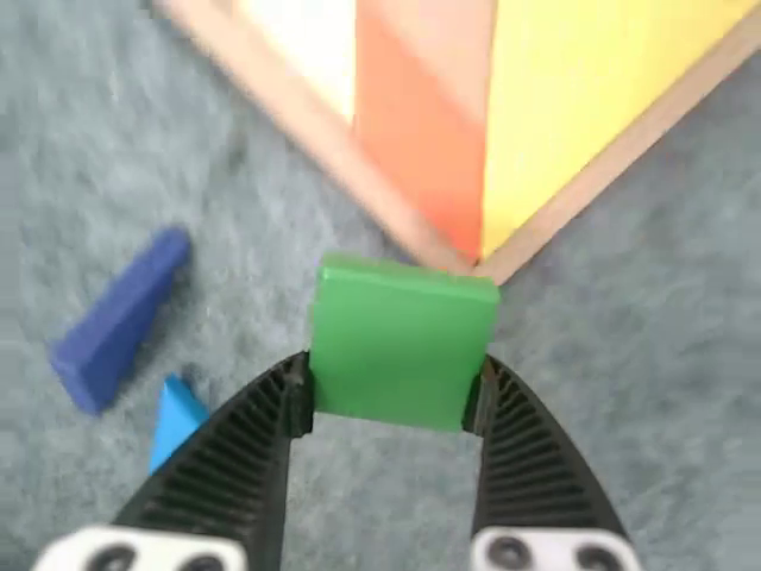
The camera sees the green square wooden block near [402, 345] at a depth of 11.7 centimetres.
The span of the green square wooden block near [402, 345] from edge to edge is 3.8 centimetres.
